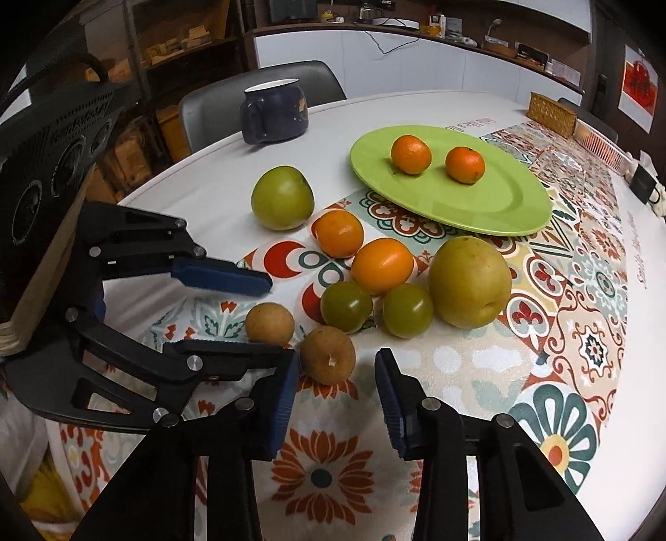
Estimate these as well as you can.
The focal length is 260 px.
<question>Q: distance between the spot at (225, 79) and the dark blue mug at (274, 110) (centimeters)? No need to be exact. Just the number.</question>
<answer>24</answer>
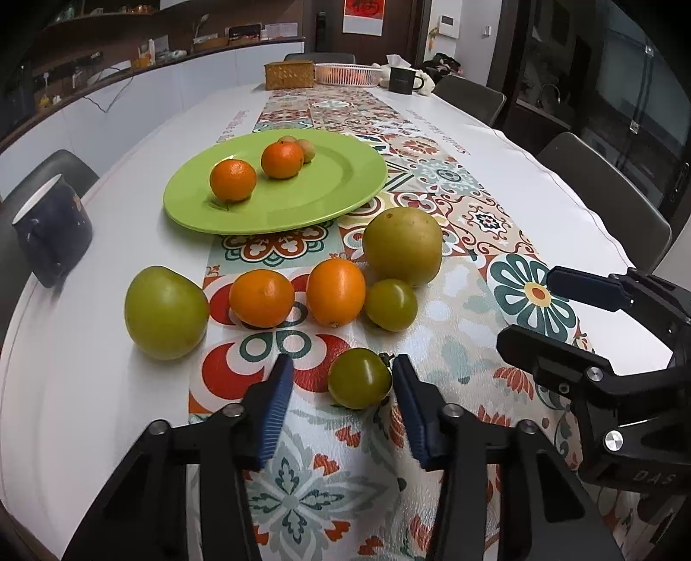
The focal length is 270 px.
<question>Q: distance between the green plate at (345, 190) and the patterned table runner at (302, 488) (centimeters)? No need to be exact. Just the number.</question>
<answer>21</answer>
